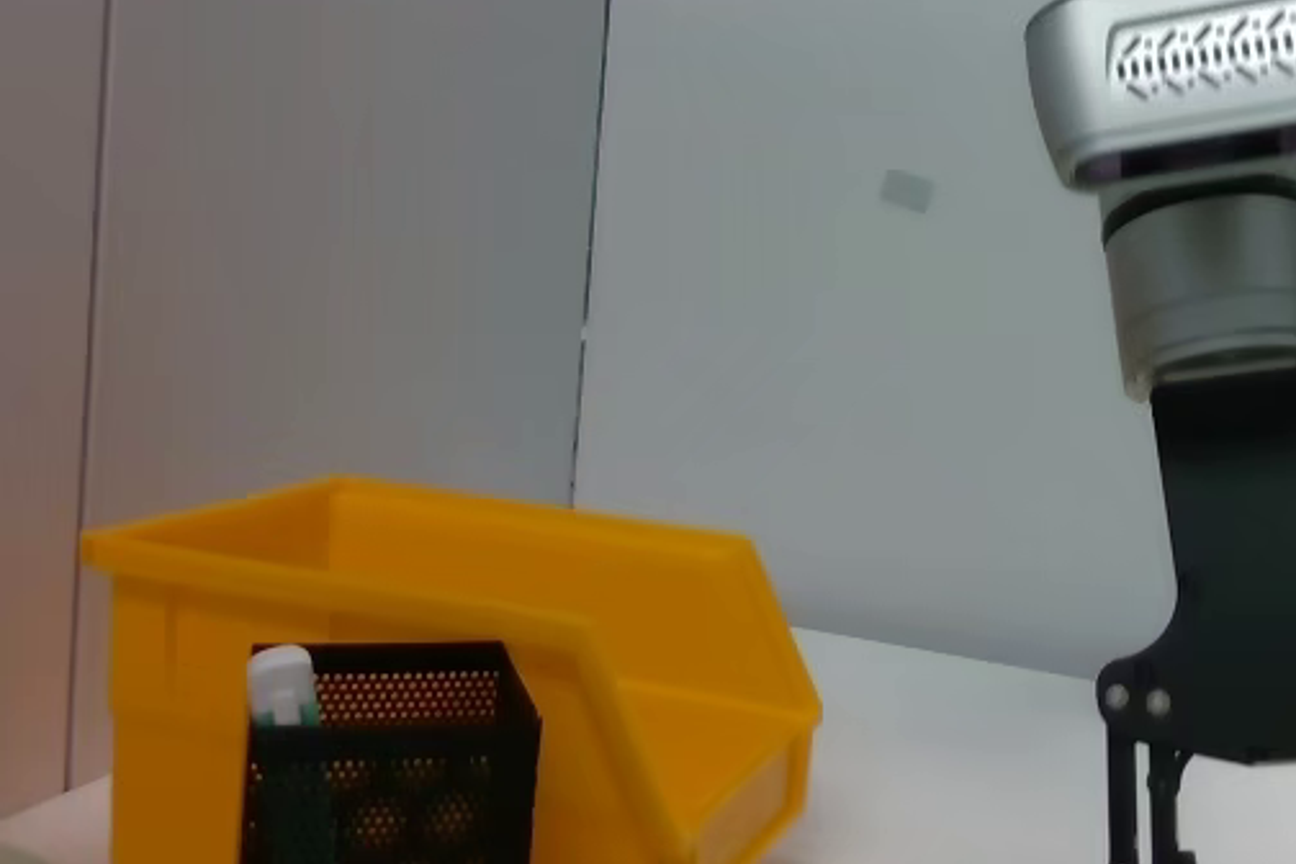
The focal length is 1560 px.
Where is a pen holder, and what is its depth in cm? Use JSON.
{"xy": [389, 808], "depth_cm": 39.6}
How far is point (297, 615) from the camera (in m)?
0.495
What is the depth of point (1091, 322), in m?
0.896
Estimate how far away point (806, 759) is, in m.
0.572
